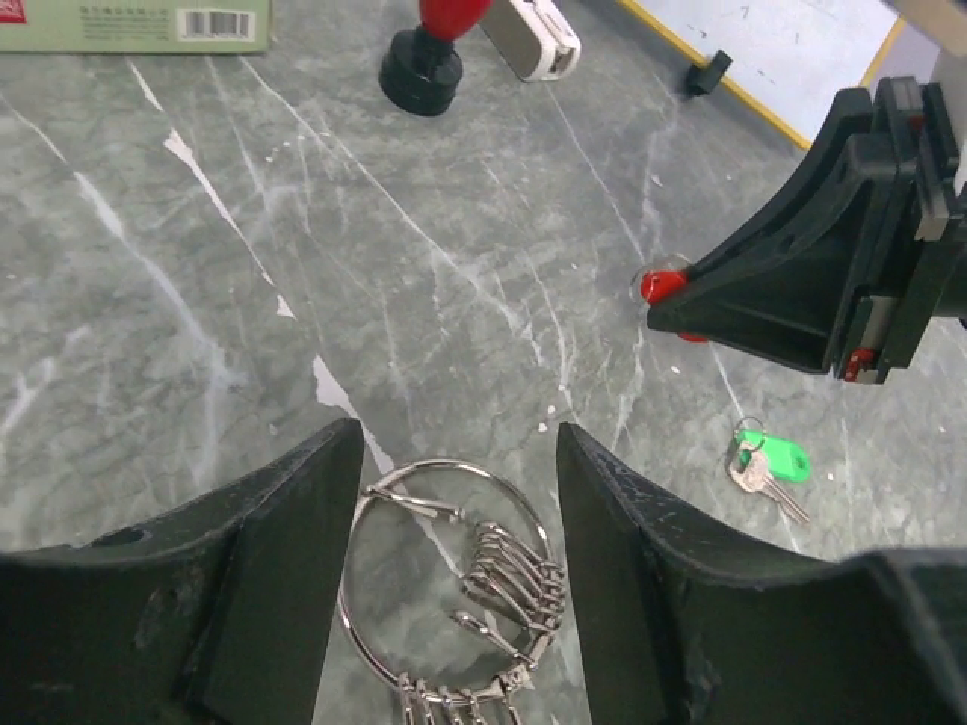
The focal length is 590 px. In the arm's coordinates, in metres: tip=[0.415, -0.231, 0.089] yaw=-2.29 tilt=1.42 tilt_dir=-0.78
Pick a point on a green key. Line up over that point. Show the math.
Green key: pixel (787, 459)
Spot straight below the gripper: (401, 522)
Gap right in the image ≈ 0.204 m
Gap up in the image ≈ 0.057 m
Image right, in the arm's axes = (cos(yaw), sin(yaw)) = (cos(-2.29), sin(-2.29)) = (-0.659, -0.752)
Image up, in the arm's axes = (-sin(yaw), cos(yaw)) = (0.752, -0.659)
Move = gap right × image right + gap up × image up = 0.204 × (-0.659, -0.752) + 0.057 × (0.752, -0.659) = (-0.092, -0.191) m
New position = tip + move = (0.415, -0.231) + (-0.092, -0.191) = (0.323, -0.422) m
Length of the move = √((-0.092)² + (-0.191)²) = 0.212 m
Lined up to begin with (within 0.02 m)? 0.212 ≥ 0.02, so no
